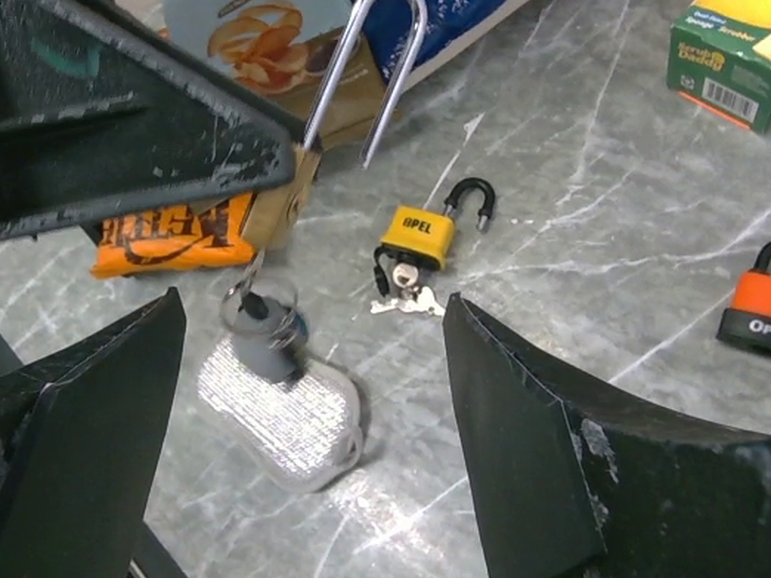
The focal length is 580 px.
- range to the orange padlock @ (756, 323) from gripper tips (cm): 30
